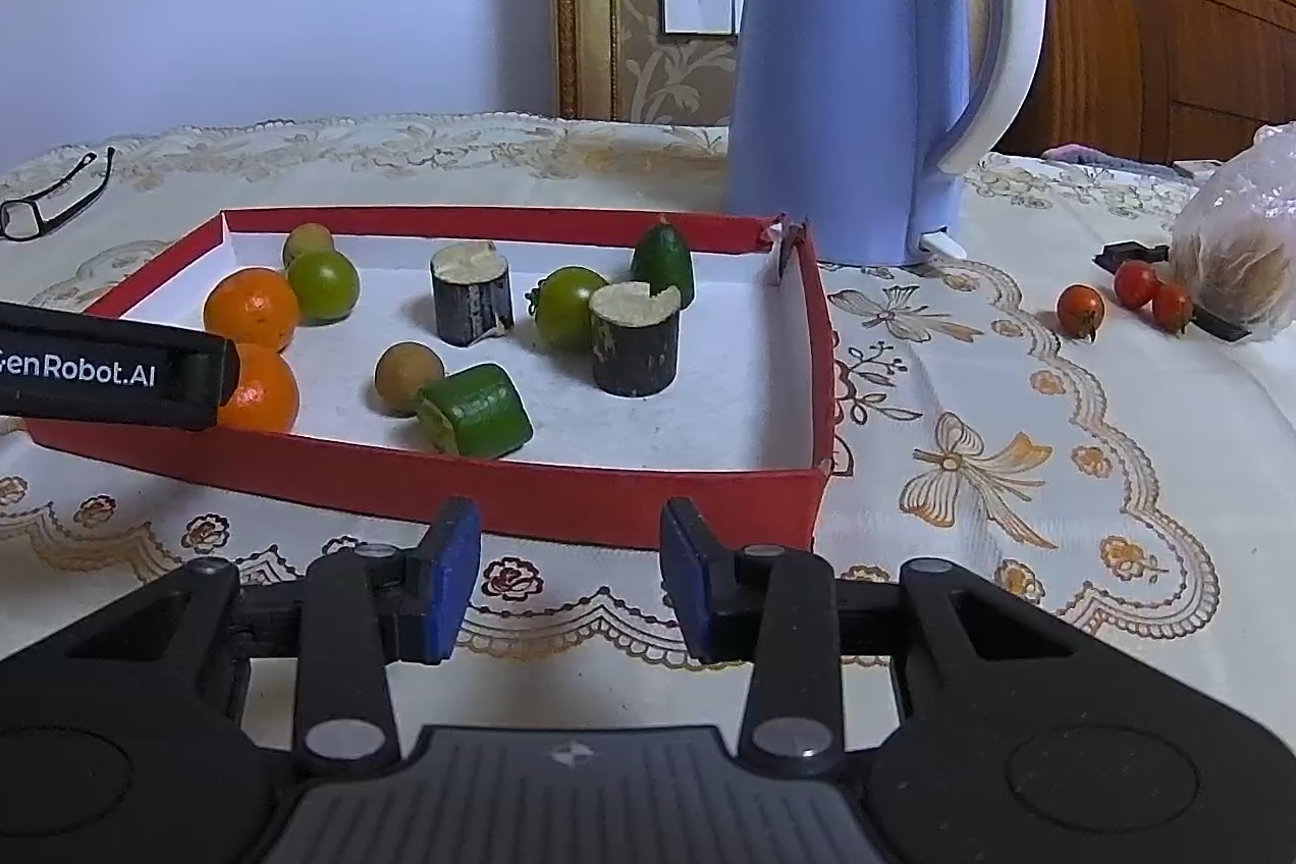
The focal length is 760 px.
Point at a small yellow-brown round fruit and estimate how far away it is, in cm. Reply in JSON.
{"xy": [406, 368], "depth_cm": 27.8}
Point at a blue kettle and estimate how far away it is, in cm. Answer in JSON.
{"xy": [859, 120], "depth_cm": 36.5}
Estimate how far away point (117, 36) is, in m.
0.917
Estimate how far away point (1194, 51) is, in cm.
81.8
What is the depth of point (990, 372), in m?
0.297
